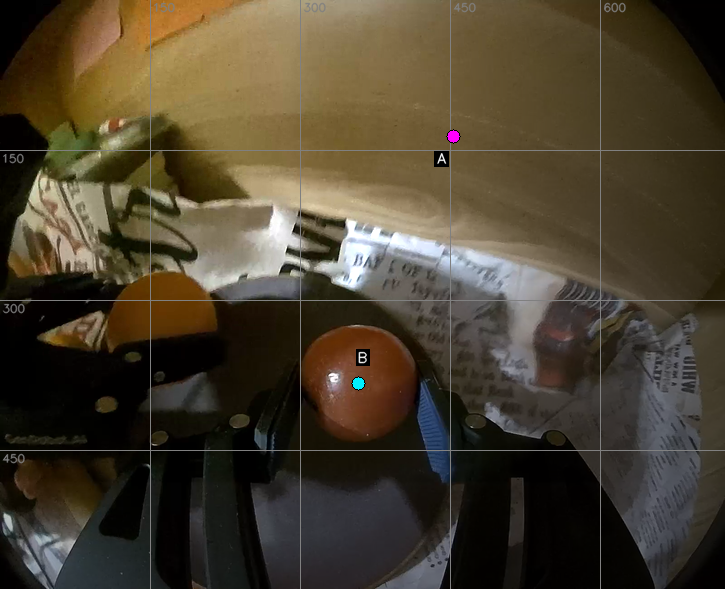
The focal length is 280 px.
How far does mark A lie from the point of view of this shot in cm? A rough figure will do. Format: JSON {"estimate_cm": 13}
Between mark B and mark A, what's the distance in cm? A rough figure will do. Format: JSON {"estimate_cm": 14}
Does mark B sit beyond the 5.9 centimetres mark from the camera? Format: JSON {"estimate": true}
